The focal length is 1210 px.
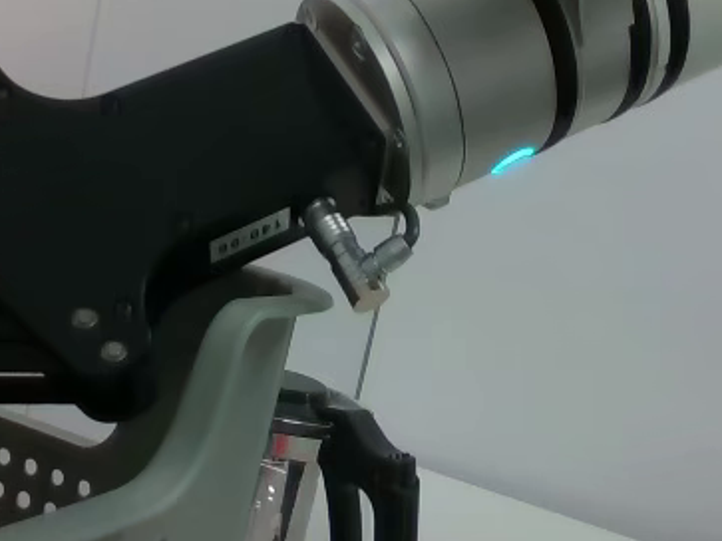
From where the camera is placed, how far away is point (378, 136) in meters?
0.29

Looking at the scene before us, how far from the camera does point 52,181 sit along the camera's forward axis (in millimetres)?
266

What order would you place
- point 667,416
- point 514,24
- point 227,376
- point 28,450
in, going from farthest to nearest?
point 667,416 → point 28,450 → point 514,24 → point 227,376

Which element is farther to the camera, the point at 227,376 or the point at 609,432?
the point at 609,432

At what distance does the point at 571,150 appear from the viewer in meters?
0.88

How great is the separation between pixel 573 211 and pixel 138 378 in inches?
25.99

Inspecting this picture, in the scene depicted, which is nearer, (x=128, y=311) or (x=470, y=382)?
(x=128, y=311)

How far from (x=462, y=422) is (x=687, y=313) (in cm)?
18.6

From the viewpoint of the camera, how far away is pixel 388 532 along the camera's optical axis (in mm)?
493

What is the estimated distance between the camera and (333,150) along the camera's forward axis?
0.938 ft

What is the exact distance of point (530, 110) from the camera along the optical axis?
0.30 meters

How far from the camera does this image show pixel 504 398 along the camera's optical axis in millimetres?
908

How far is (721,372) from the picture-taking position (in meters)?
0.85

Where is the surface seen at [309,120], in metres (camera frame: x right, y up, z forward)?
(-0.012, 0.035, 0.287)

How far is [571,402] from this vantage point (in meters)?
0.89

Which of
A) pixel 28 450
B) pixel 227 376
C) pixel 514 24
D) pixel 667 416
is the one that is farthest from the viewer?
pixel 667 416

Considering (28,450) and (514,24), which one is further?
(28,450)

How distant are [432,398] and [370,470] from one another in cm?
43.7

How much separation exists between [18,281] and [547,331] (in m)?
0.67

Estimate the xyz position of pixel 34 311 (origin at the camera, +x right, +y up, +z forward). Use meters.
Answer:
(-0.068, -0.009, 0.252)

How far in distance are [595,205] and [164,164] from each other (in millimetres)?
641

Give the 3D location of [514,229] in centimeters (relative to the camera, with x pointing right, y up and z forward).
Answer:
(11.3, 3.0, 89.9)

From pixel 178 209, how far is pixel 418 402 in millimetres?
679
